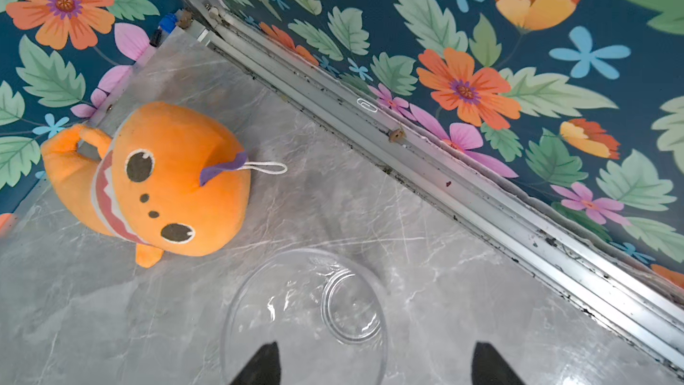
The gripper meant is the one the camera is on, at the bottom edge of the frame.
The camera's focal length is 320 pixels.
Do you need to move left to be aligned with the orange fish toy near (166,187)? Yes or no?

Yes

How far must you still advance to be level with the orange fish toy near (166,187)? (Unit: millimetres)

145 millimetres

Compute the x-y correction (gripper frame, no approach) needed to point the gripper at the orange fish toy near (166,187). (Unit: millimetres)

148 millimetres left; 22 millimetres down

